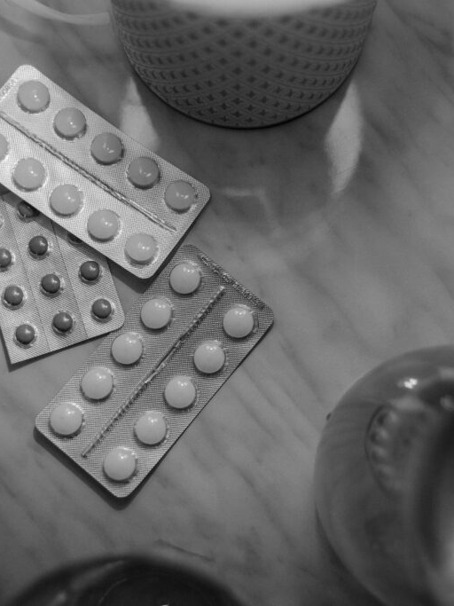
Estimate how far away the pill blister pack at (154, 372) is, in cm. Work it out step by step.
Opposite edges: (236, 280), (76, 467)
Physical size ≈ 11.5 cm
Apparent size = √((236 − 76)² + (467 − 280)²) = 246 px
Focal length ≈ 850 px
Depth = focal length × physical size ÷ apparent size = 850 × 11.5 ÷ 246 = 39.7 cm
